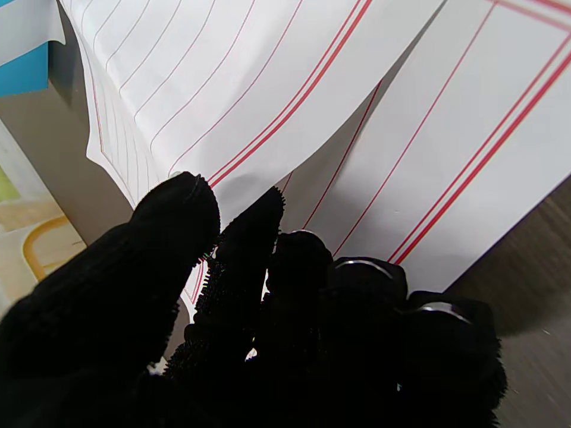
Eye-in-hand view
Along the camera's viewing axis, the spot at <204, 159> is 15 centimeters out.
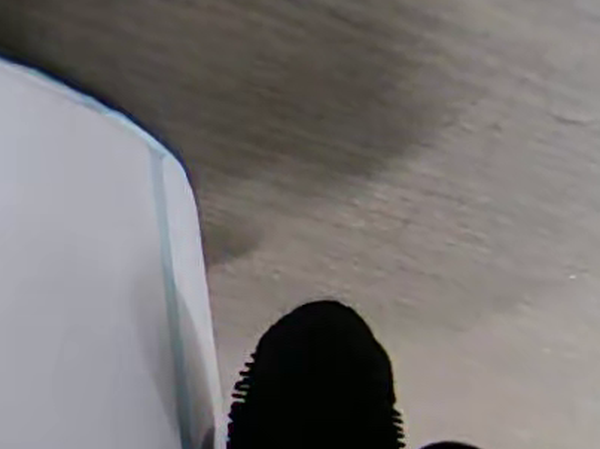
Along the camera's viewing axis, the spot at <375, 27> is 10 centimeters out.
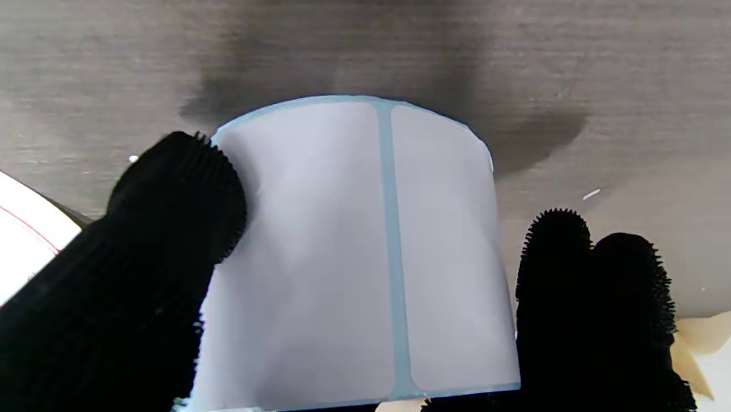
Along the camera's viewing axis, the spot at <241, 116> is 10 centimeters out.
